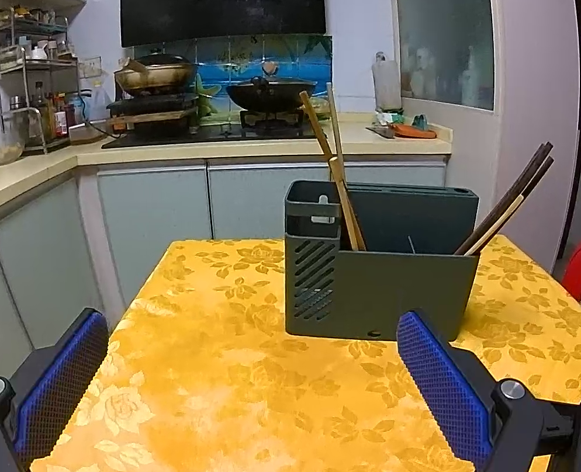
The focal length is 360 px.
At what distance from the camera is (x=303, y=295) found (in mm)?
389

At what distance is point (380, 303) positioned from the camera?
1.240 ft

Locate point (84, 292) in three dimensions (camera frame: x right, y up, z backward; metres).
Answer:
(-0.692, -0.203, -1.072)

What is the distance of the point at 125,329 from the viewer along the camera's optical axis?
0.41 meters

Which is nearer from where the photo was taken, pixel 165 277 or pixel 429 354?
pixel 429 354

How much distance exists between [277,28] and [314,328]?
125.0cm

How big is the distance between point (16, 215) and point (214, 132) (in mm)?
701

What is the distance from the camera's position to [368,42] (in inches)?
55.27

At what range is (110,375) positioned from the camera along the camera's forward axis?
331mm

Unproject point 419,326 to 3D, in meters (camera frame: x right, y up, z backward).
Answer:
(0.040, -0.028, -0.104)

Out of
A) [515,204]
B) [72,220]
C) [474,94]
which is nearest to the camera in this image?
[515,204]

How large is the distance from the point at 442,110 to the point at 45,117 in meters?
1.42

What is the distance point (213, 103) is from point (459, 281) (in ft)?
4.54

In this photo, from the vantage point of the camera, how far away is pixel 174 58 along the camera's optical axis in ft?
3.71

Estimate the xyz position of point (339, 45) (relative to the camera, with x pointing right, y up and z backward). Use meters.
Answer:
(0.231, 0.819, -1.405)

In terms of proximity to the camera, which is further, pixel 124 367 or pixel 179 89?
pixel 179 89

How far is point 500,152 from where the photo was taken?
2.547 ft

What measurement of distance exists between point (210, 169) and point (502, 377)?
918 mm

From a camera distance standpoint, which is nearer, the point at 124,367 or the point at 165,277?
the point at 124,367

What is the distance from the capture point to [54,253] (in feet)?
2.92

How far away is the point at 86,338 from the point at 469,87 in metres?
1.09

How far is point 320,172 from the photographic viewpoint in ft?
3.45

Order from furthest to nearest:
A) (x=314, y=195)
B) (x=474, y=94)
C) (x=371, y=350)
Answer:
(x=474, y=94) > (x=314, y=195) > (x=371, y=350)
